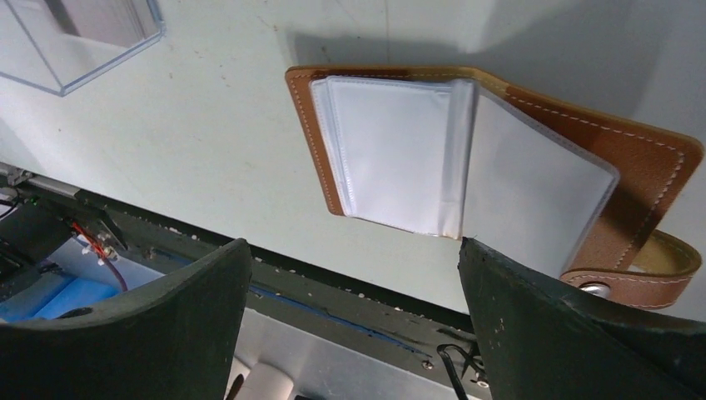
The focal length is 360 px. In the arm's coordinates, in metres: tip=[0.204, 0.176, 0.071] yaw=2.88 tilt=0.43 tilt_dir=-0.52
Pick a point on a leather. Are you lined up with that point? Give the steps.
Leather: pixel (655, 156)
Going straight down, the gripper lands at: (394, 172)
Error right in the image ≈ 0.085 m
Error up in the image ≈ 0.055 m
Image right, in the arm's axes = (cos(yaw), sin(yaw)) = (cos(2.88), sin(2.88)) = (-0.966, 0.259)
Image up, in the arm's axes = (-sin(yaw), cos(yaw)) = (-0.259, -0.966)
Move = error right * image right + error up * image up = 0.085 * (-0.966, 0.259) + 0.055 * (-0.259, -0.966) = (-0.096, -0.031) m
Target = tip + move = (0.204, 0.176) + (-0.096, -0.031) = (0.108, 0.145) m
Length of the move = sqrt((-0.096)^2 + (-0.031)^2) = 0.101 m
Lined up (within 0.02 m)? 0.101 >= 0.02, so no
